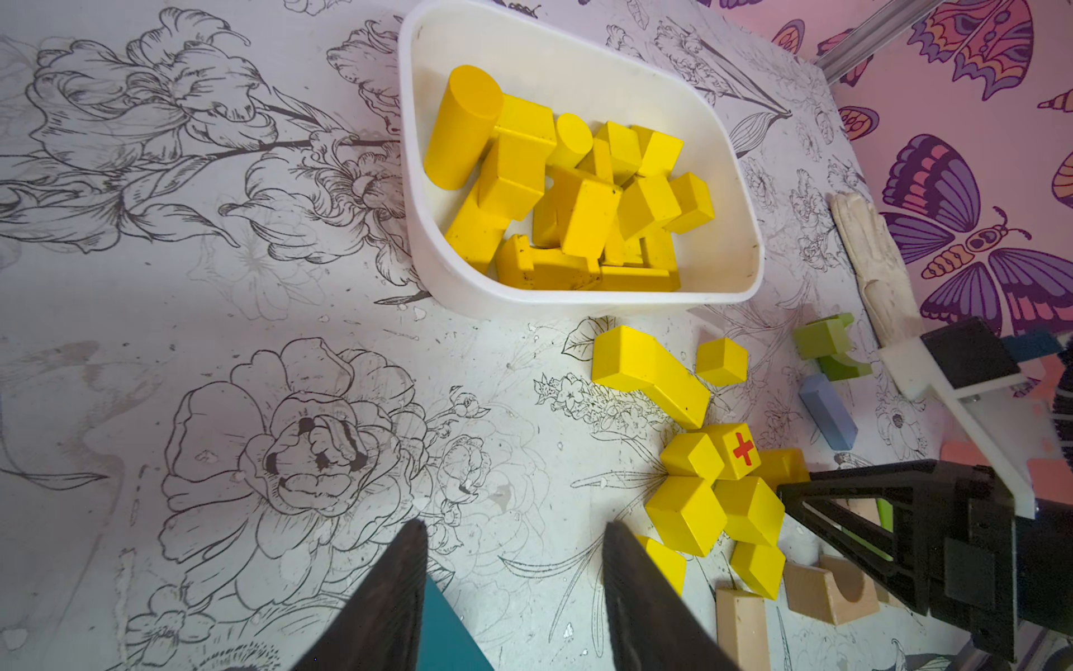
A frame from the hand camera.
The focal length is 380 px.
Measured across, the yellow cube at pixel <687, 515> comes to 4 cm.
